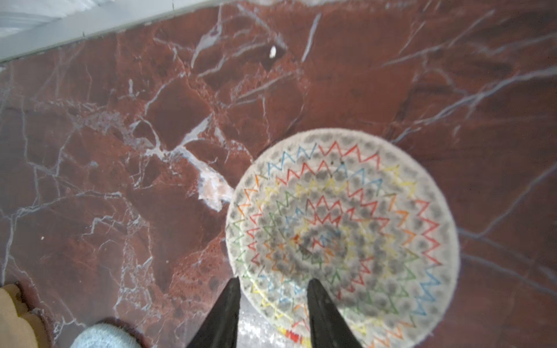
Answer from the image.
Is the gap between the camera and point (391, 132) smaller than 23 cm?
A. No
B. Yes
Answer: B.
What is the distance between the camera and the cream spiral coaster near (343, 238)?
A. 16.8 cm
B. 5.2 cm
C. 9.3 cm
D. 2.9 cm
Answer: C.
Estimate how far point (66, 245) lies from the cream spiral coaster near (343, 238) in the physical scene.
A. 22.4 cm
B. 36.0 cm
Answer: A.
